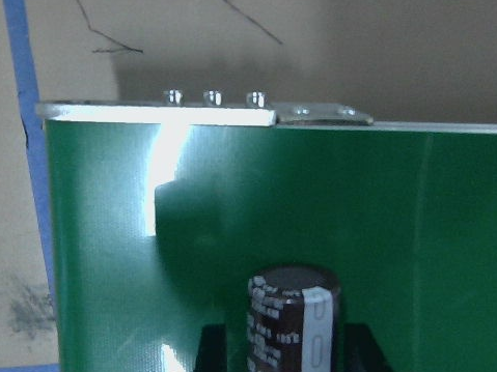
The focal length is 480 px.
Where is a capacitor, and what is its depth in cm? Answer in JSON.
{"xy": [293, 311], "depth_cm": 14.5}
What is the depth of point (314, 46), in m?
0.224
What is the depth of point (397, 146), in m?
0.162
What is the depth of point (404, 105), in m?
0.229
